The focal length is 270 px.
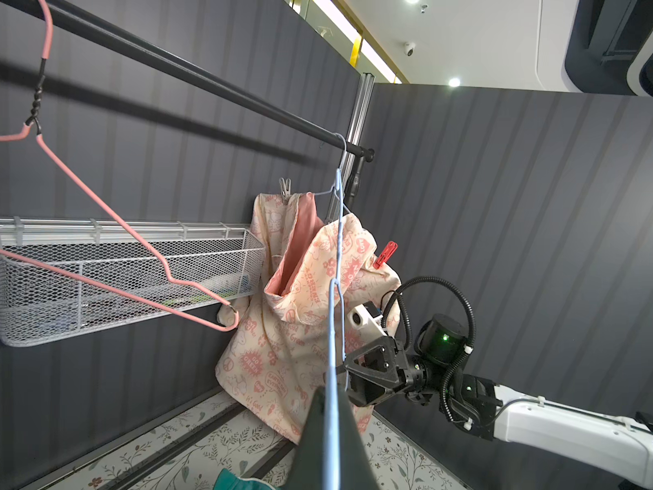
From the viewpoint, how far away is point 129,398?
2.045 feet

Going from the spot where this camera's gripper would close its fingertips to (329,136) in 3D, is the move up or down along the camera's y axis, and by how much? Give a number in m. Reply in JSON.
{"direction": "up", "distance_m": 0.238}

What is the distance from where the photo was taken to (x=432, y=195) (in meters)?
0.792

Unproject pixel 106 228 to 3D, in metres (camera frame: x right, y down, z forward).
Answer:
(-0.361, -0.026, 0.451)

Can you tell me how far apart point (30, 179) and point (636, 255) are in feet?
3.549

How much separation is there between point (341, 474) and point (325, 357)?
592 millimetres

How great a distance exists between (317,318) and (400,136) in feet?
1.905

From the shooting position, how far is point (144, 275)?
441 millimetres

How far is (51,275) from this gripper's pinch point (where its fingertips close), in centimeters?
41.8

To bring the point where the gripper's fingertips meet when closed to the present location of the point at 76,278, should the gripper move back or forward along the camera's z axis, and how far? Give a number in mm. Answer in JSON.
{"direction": "forward", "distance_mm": 263}

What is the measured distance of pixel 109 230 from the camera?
45.6 cm

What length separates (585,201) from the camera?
60.9 centimetres

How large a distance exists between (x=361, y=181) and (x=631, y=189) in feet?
2.078

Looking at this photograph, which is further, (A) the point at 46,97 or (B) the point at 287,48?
(B) the point at 287,48

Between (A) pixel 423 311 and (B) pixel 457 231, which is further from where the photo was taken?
(A) pixel 423 311

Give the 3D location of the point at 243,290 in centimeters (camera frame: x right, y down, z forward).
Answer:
(-18.5, 9.6, 61.6)

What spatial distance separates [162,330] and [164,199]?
0.952 feet

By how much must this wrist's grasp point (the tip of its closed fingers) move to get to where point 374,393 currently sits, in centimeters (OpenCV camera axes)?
(7.1, 15.9, 31.8)

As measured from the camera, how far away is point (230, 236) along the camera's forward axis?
2.141ft

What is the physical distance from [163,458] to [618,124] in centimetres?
117.3

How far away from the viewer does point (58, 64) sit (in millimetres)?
366

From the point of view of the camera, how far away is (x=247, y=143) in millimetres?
632

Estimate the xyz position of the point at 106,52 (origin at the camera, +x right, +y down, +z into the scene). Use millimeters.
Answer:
(-318, -261, 398)

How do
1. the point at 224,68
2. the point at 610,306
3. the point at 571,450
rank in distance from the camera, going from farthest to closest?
the point at 610,306, the point at 224,68, the point at 571,450

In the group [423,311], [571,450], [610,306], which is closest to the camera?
[571,450]

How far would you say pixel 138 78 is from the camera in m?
0.436
